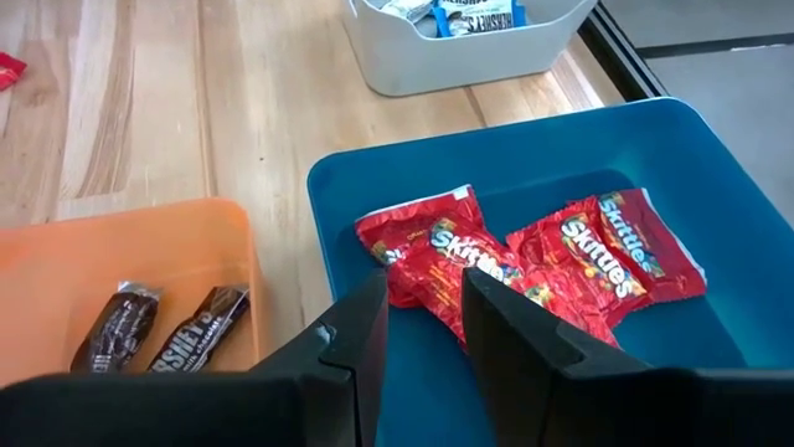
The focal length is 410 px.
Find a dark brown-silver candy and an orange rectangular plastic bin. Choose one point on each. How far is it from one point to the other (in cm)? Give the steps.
Dark brown-silver candy: at (122, 327), depth ≈ 21.3 cm
Orange rectangular plastic bin: at (178, 247), depth ≈ 22.6 cm
Offset in the image plane ≈ 4.7 cm
Depth offset = 22.6 − 21.3 = 1.3 cm
Total distance = √(offset in the image plane² + depth offset²) = √(4.7² + 1.3²) = 4.9 cm
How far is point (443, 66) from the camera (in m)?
0.312
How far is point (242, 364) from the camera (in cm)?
22.6
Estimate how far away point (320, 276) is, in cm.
25.6
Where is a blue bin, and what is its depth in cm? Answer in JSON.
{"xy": [539, 163], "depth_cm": 28.2}
